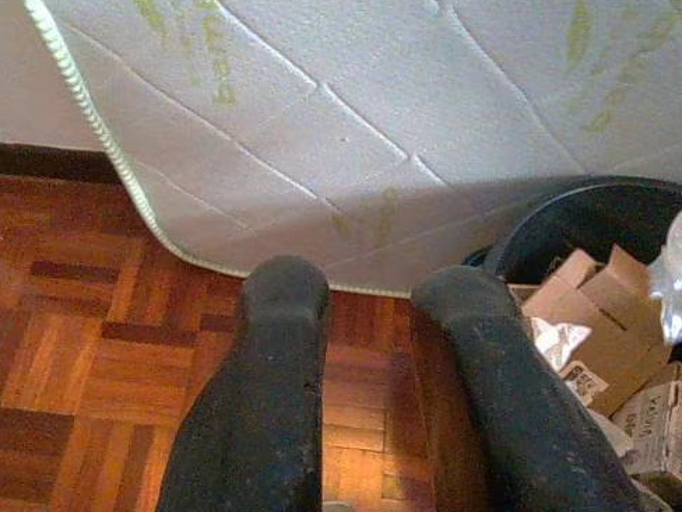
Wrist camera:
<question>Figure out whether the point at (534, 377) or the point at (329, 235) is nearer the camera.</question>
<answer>the point at (534, 377)</answer>
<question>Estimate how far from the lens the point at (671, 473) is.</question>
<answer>492 millimeters</answer>
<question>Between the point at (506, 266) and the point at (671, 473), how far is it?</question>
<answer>227 millimeters</answer>
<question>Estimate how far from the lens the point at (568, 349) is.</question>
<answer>524 millimeters</answer>
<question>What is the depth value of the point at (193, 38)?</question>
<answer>399 millimeters</answer>
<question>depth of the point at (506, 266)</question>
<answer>518 millimeters</answer>
